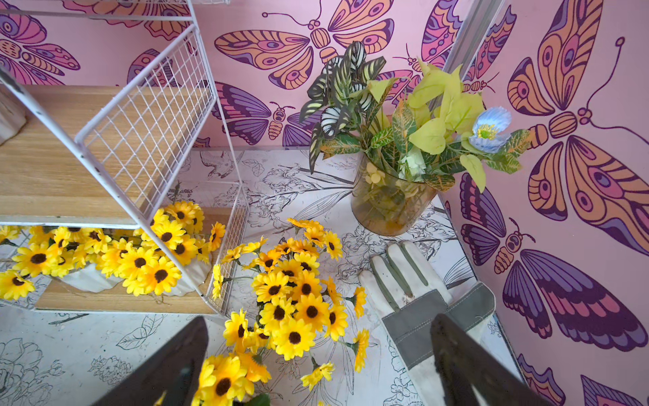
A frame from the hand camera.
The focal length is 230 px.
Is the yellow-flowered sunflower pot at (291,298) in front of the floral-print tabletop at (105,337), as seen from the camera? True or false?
True
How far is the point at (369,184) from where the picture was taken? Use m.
0.395 meters
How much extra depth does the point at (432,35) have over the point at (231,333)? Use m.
0.231 meters
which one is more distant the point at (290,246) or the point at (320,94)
The point at (320,94)
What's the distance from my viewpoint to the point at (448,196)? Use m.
0.557 meters
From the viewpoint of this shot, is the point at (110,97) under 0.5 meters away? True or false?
True
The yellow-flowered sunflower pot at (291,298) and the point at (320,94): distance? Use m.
0.287 meters
